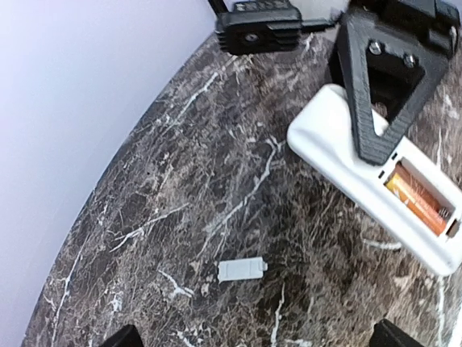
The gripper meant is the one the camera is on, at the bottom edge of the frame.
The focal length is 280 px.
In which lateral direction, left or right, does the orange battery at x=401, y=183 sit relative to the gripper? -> right
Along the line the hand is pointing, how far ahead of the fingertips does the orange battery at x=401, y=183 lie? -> 6.3 centimeters
